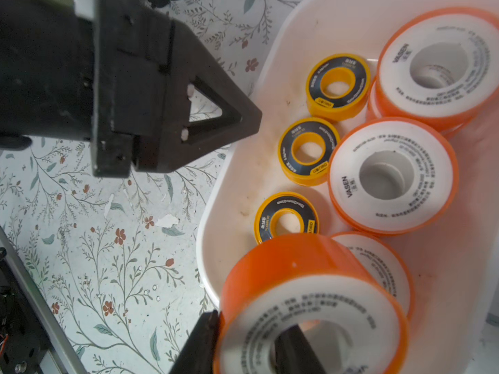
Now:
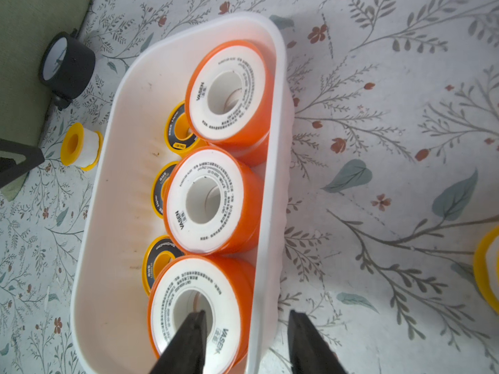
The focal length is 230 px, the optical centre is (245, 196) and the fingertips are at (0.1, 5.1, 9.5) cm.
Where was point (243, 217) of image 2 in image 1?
[440, 209]
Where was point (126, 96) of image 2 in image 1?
[295, 26]
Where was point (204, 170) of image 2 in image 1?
[394, 143]
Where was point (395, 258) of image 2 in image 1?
out of view
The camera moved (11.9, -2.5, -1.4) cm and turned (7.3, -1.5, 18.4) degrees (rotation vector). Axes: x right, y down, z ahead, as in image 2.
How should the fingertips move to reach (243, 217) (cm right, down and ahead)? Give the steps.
Same point in image 1: (440, 209)
Lens distortion: small
Corrected for the turn = (440, 209) rotated by (-7.3, 1.5, -18.4) degrees = (449, 174)
Shift in x = 449 − 243 = 206 px
Pixels from centre = 449 − 245 = 204 px
Depth = (focal length × move right − pixels from centre × move ahead) / shift = (230 × 11.9 − 204 × (-1.4)) / 206 = (2737 − (-285.6)) / 206 = 3022.6 / 206 = 14.7 cm
Right of the camera = (x − centre x) × depth / focal length = (243 − 245) × 14.7 / 230 = -0.1 cm
Down from the camera = (y − centre y) × depth / focal length = (217 − 196) × 14.7 / 230 = 1.3 cm
From the fingertips = (right, down, depth) − fingertips = (-0.1, 1.3, 14.7) − (0.1, 5.1, 9.5) = (-0.2, -3.8, 5.2) cm
Between the fingers? no
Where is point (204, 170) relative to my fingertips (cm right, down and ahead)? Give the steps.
Same point in image 1: (394, 143)
Lens distortion: small
Corrected for the turn = (394, 143) rotated by (-7.3, 1.5, -18.4) degrees = (378, 128)
Shift in x = 378 − 204 = 174 px
Pixels from centre = 378 − 245 = 133 px
Depth = (focal length × move right − pixels from centre × move ahead) / shift = (230 × 11.9 − 133 × (-1.4)) / 174 = (2737 − (-186.2)) / 174 = 2923.2 / 174 = 16.8 cm
Right of the camera = (x − centre x) × depth / focal length = (204 − 245) × 16.8 / 230 = -3.0 cm
Down from the camera = (y − centre y) × depth / focal length = (170 − 196) × 16.8 / 230 = -1.9 cm
From the fingertips = (right, down, depth) − fingertips = (-3.0, -1.9, 16.8) − (0.1, 5.1, 9.5) = (-3.1, -7.0, 7.3) cm
Between the fingers? no
